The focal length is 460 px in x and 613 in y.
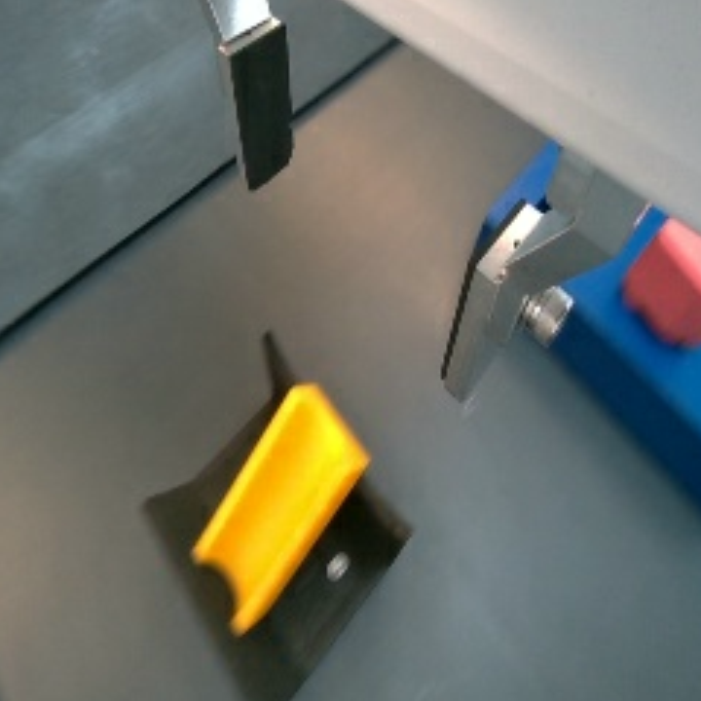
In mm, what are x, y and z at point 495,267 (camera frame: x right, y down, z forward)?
(34, -15, 110)

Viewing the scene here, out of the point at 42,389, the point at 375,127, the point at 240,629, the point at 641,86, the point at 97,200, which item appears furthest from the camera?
the point at 375,127

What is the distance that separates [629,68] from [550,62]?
0.011 m

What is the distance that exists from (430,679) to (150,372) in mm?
250

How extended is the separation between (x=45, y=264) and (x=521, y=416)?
0.375m

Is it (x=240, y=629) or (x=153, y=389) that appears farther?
(x=153, y=389)

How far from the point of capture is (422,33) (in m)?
0.081

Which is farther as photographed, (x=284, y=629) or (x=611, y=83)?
(x=284, y=629)

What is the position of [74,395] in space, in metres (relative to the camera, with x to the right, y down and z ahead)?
(-0.205, 0.025, 0.328)

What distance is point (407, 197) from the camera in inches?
16.16

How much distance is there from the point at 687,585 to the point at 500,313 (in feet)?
0.975

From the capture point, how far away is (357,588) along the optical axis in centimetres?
28.9

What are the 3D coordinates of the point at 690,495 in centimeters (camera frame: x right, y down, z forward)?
(23.7, 7.6, 32.5)

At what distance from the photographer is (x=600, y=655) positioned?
11.46 inches

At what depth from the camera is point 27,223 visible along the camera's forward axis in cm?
33.4

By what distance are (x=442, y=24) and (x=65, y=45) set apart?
37.2cm

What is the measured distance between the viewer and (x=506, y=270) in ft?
0.354

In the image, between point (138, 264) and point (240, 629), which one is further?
point (138, 264)

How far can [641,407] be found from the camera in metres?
0.321

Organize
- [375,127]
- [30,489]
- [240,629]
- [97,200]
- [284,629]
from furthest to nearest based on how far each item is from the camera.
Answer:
[375,127]
[97,200]
[30,489]
[284,629]
[240,629]

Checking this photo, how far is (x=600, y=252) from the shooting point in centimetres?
9.2

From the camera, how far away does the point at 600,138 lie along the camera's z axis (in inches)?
2.68
